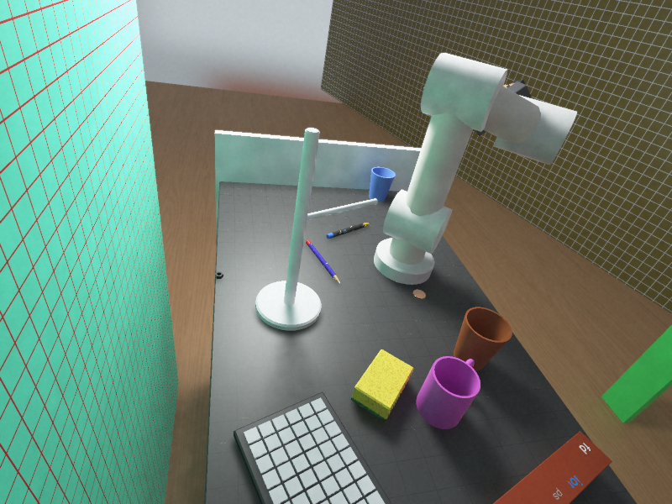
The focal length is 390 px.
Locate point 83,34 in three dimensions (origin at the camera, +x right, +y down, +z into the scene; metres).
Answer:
(-0.319, -0.276, 0.491)

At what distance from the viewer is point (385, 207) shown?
1051 mm

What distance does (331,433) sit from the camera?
1.635ft

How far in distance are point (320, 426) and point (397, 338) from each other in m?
0.22

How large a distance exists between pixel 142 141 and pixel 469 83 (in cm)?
66.2

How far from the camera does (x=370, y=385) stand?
0.55 meters

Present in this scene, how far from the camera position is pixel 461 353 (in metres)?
0.64

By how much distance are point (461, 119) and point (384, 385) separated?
0.43 m

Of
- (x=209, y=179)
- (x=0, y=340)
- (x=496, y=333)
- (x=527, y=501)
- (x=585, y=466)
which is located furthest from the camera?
(x=209, y=179)

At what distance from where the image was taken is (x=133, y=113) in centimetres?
75.5

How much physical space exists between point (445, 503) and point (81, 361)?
485mm

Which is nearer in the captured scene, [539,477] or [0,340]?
[0,340]

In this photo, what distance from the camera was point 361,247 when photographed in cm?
87.8

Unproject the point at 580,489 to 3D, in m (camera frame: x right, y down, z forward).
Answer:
(0.297, 0.288, 0.472)

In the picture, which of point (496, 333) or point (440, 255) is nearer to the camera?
point (496, 333)

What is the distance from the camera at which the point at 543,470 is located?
48.4 cm

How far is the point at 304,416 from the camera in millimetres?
511
